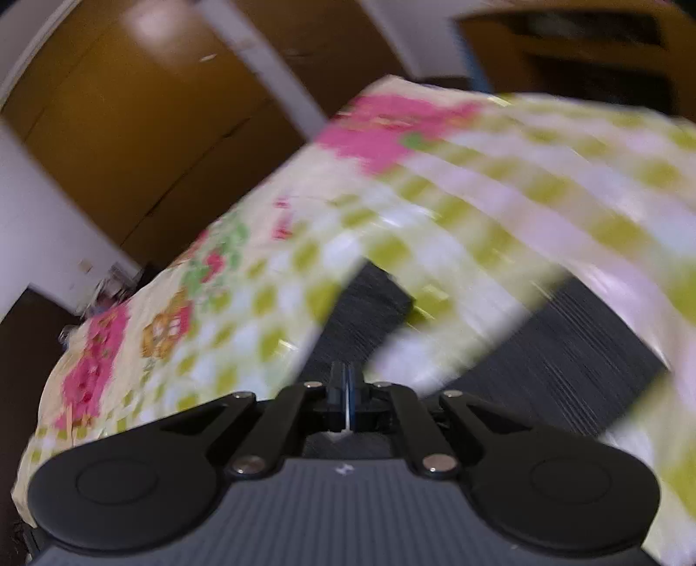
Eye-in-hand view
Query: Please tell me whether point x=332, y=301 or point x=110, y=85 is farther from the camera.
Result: point x=110, y=85
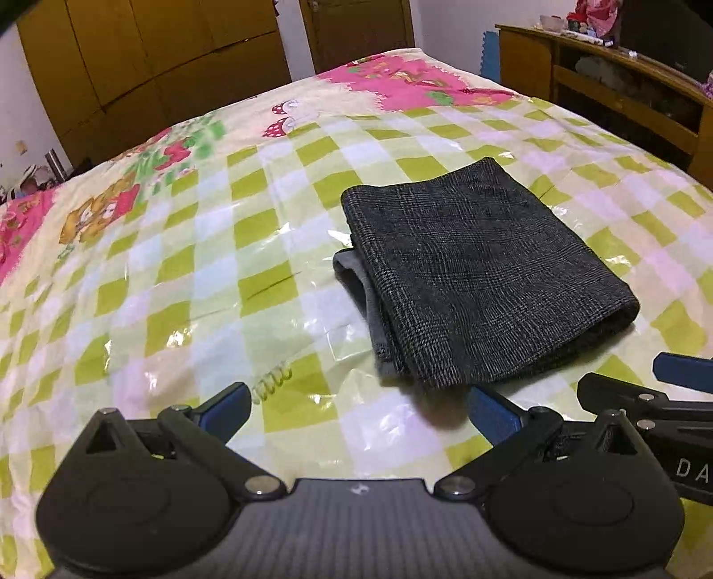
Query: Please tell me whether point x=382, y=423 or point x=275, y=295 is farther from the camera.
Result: point x=275, y=295
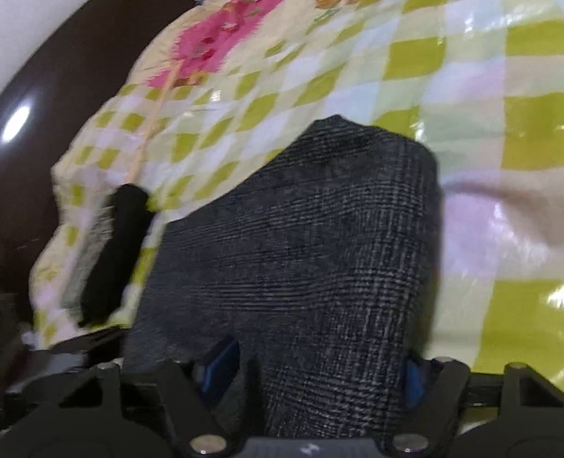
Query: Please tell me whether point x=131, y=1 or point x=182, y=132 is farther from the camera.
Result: point x=131, y=1
